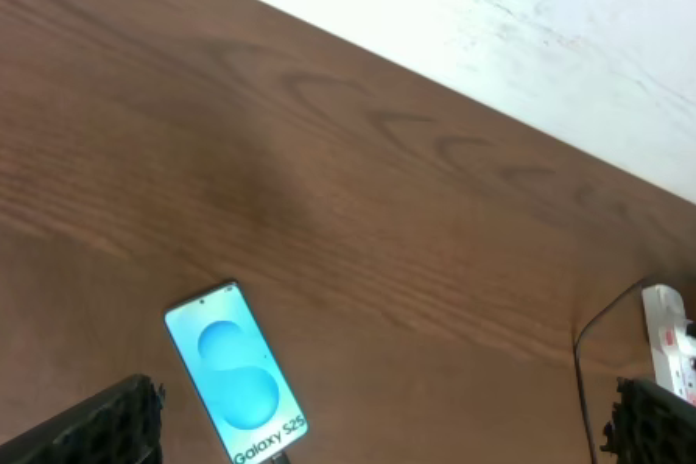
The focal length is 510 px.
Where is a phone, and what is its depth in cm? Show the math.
Position in the image: (234, 372)
Edges: (197, 298), (275, 454)
Apparent size = √((275 - 197)² + (454 - 298)²) = 174 px
Physical size ≈ 14.5 cm
Distance from the camera = focal length · physical size / apparent size = 510 · 14.5 / 174 = 42.5 cm
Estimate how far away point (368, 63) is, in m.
0.648
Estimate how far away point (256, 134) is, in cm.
53.0
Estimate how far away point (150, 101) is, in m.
0.489
